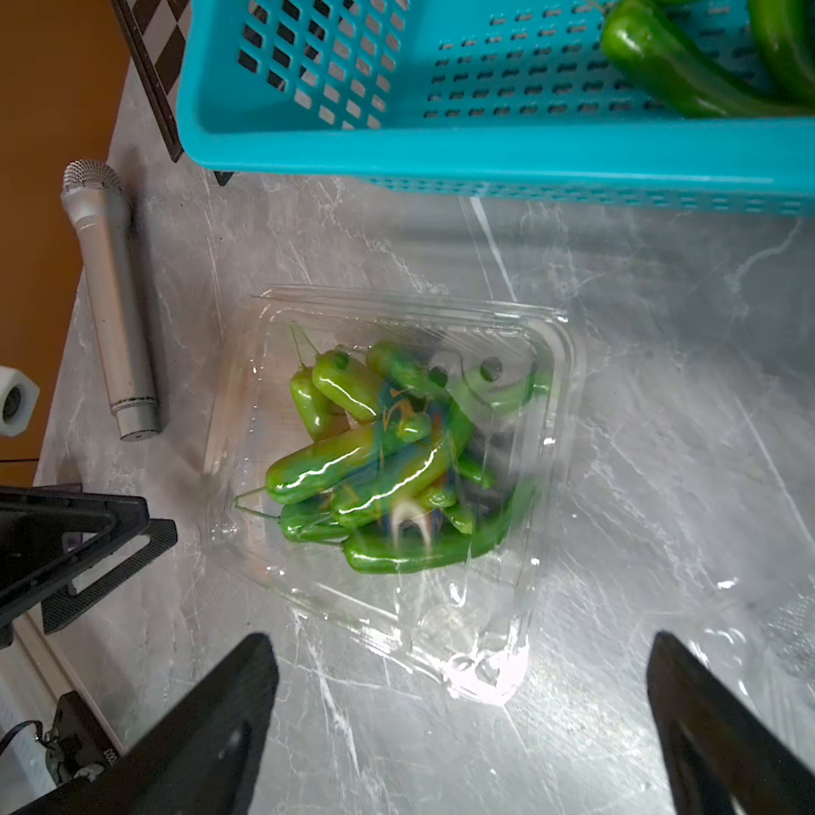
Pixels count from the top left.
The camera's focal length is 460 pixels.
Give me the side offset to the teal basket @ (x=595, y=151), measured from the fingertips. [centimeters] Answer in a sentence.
For the fingers to line up with the teal basket @ (x=595, y=151), the hand should shift 3.2cm right.
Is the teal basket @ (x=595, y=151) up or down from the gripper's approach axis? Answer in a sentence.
To aim directly at the teal basket @ (x=595, y=151), the end effector must shift, in its own frame, up.
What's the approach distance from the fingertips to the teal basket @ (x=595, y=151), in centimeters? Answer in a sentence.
The axial distance from the jaws to the teal basket @ (x=595, y=151) is 5.9cm.
